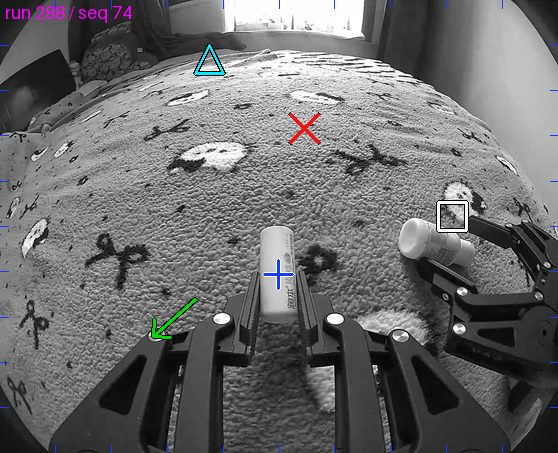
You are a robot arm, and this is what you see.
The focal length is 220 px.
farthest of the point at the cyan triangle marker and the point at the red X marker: the point at the cyan triangle marker
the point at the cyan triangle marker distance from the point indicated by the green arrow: 38.1 inches
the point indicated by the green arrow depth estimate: 2.3 inches
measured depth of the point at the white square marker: 7.0 inches
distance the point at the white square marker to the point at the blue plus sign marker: 8.0 inches
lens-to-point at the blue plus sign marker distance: 4.1 inches
